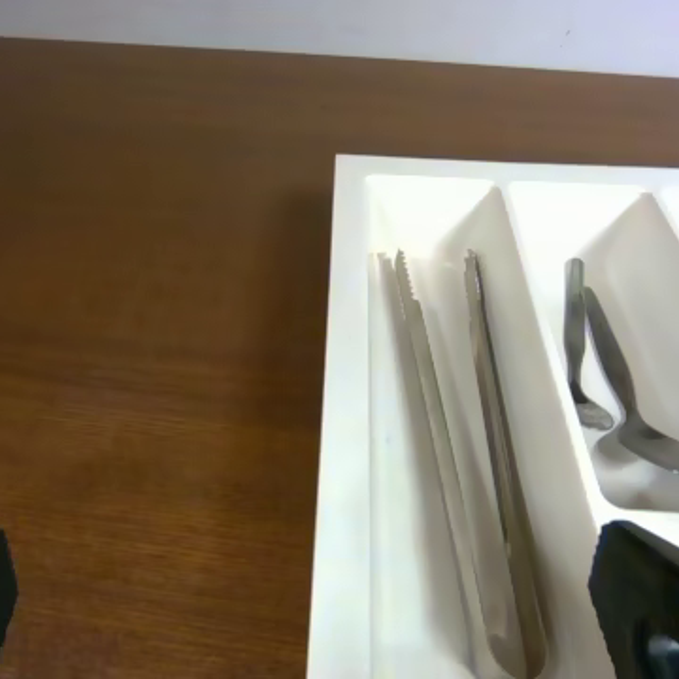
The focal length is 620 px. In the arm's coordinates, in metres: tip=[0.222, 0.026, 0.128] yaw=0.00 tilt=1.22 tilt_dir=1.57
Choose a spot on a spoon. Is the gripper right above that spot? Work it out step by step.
Spoon: at (659, 449)
Going straight down, the gripper lands: below the picture
Offset right in the picture ≈ 0.154 m
Offset up in the picture ≈ 0.107 m
Picture right, in the arm's axes = (cos(yaw), sin(yaw)) = (cos(0.00), sin(0.00)) = (1.000, 0.000)
Picture up, in the arm's axes = (-sin(yaw), cos(yaw)) = (0.000, 1.000)
Move = offset right × picture right + offset up × picture up = 0.154 × (1.000, 0.000) + 0.107 × (0.000, 1.000) = (0.154, 0.107) m
Goal = tip + move = (0.222, 0.026) + (0.154, 0.107) = (0.376, 0.133) m
Length of the move = √(0.154² + 0.107²) = 0.188 m
Lined up (within 0.02 m)? 0.188 ≥ 0.02, so no
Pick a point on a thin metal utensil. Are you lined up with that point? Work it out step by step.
Thin metal utensil: at (513, 512)
Going straight down, the gripper lands: below the picture
Offset right in the picture ≈ 0.086 m
Offset up in the picture ≈ 0.081 m
Picture right, in the arm's axes = (cos(yaw), sin(yaw)) = (cos(0.00), sin(0.00)) = (1.000, 0.000)
Picture up, in the arm's axes = (-sin(yaw), cos(yaw)) = (0.000, 1.000)
Move = offset right × picture right + offset up × picture up = 0.086 × (1.000, 0.000) + 0.081 × (0.000, 1.000) = (0.086, 0.081) m
Goal = tip + move = (0.222, 0.026) + (0.086, 0.081) = (0.308, 0.107) m
Length of the move = √(0.086² + 0.081²) = 0.118 m
Lined up (within 0.02 m)? 0.118 ≥ 0.02, so no
